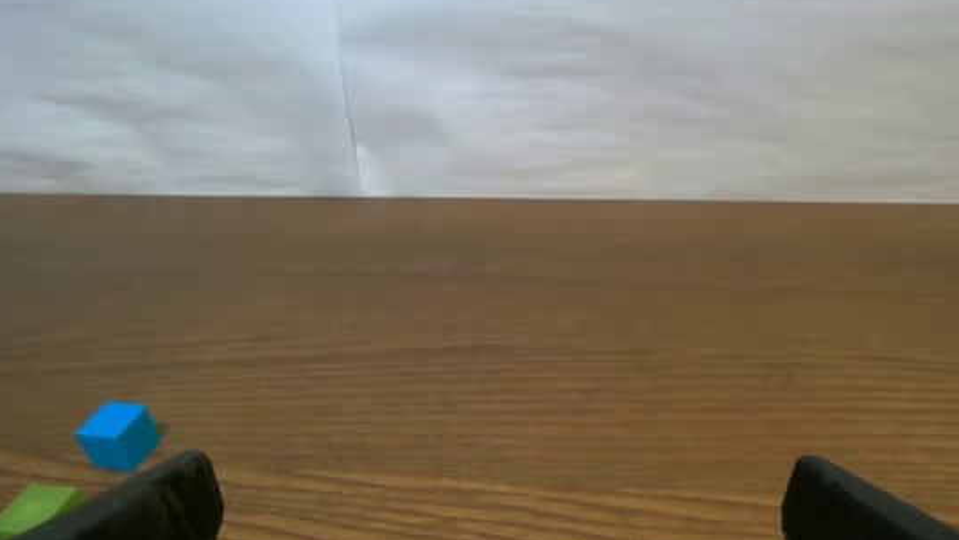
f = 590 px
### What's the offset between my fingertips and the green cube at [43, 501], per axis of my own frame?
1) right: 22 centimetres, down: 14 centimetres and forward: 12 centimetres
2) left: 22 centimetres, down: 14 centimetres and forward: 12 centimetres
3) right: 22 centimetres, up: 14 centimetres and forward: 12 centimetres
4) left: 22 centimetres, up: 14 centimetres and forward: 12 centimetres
2) left: 22 centimetres, down: 14 centimetres and forward: 12 centimetres

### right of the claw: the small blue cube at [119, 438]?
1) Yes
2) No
2) No

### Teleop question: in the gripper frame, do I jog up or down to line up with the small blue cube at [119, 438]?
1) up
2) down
2) down

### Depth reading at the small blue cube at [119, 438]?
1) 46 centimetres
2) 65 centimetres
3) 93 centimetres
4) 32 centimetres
4) 32 centimetres

